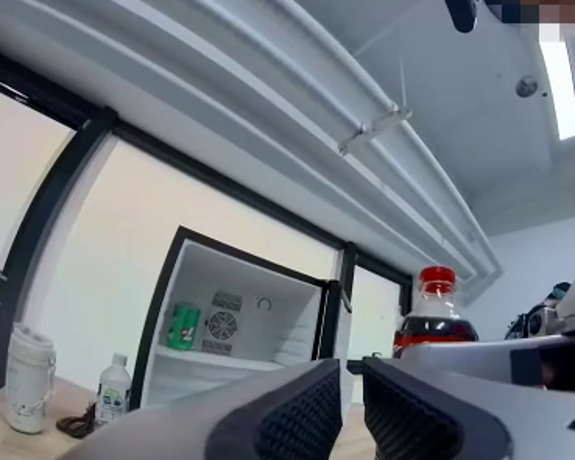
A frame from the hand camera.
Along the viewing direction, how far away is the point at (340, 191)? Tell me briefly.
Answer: The camera is 4.7 ft from the point at (340, 191).
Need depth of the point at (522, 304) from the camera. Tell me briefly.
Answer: Close to 5.5 ft.
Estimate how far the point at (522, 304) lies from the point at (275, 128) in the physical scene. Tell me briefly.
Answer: About 9.6 ft.
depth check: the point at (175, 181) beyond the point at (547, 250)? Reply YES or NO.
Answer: NO
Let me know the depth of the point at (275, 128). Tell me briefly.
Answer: It's 4.0 ft away.
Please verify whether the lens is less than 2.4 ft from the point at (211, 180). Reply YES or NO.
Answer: NO
